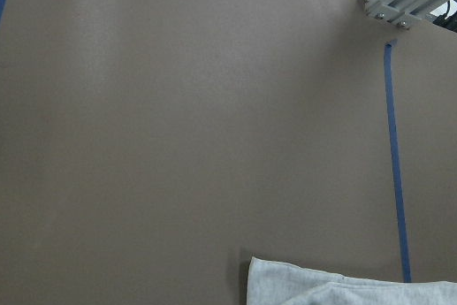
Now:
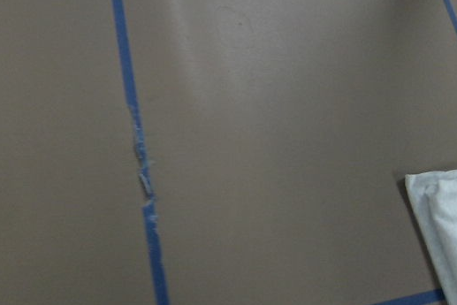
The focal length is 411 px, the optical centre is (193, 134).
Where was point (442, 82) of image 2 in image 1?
[353, 147]
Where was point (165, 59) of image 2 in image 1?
[40, 28]
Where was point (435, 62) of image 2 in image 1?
[353, 124]
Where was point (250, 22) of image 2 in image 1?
[159, 20]
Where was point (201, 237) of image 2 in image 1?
out of view
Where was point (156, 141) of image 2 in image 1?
out of view
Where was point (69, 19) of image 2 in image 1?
out of view
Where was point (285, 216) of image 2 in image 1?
[114, 242]
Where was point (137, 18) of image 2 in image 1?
out of view
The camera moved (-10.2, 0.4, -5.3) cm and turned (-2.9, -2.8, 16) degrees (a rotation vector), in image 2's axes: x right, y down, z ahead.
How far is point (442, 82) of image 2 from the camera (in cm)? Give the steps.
Same point in image 1: (353, 147)
Lens distortion: small
Corrected for the turn = (353, 147) rotated by (2.9, 2.8, -16) degrees = (371, 78)
Parallax in x = 371 − 442 = -71 px
Pixels from centre = 371 − 193 = 178 px
Depth = (focal length × move right − pixels from centre × move ahead) / parallax = (411 × (-10.2) − 178 × (-5.3)) / (-71) = (-4192.2 − (-943.4)) / (-71) = -3248.8 / (-71) = 45.8 cm
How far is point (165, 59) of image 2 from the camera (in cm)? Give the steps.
Same point in image 1: (40, 28)
Lens distortion: small
Corrected for the turn = (40, 28) rotated by (2.9, 2.8, -16) degrees = (35, 51)
Parallax in x = 35 − 165 = -130 px
Pixels from centre = 35 − 193 = -158 px
Depth = (focal length × move right − pixels from centre × move ahead) / parallax = (411 × (-10.2) − (-158) × (-5.3)) / (-130) = (-4192.2 − 837.4) / (-130) = -5029.6 / (-130) = 38.7 cm
